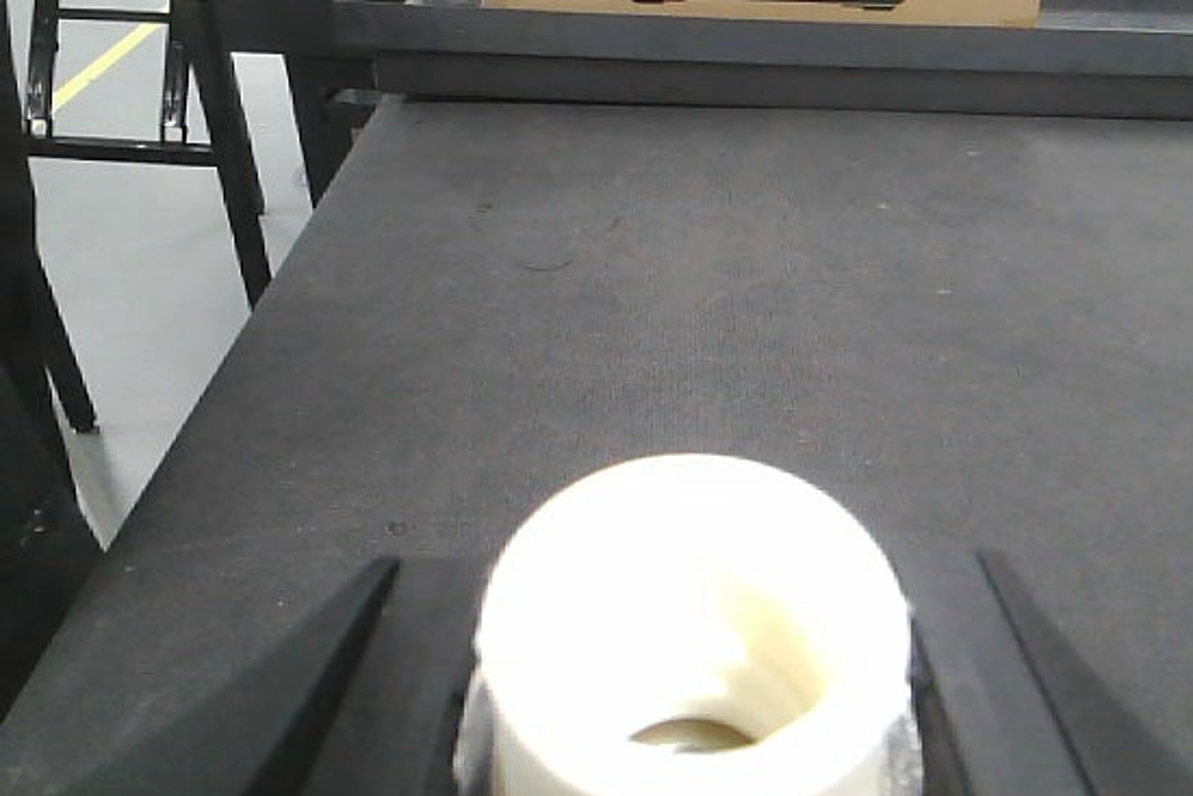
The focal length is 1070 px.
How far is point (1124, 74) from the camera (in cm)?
89.7
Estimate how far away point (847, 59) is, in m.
0.896
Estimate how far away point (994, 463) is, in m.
0.554
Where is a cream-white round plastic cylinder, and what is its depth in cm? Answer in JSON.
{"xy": [682, 586], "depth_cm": 10.6}
